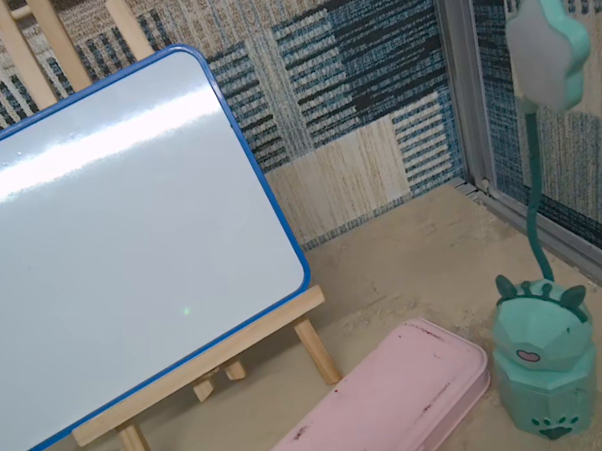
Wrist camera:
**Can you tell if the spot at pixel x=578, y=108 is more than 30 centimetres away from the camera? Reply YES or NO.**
YES

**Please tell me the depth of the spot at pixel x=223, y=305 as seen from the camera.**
Measured from the camera, the spot at pixel x=223, y=305 is 37.2 centimetres away.

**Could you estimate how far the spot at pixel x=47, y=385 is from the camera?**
The z-distance from the camera to the spot at pixel x=47, y=385 is 35.5 centimetres.

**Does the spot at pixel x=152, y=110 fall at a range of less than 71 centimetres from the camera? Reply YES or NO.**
YES

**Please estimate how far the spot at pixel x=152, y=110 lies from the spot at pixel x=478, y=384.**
The spot at pixel x=478, y=384 lies at a distance from the spot at pixel x=152, y=110 of about 32.1 centimetres.

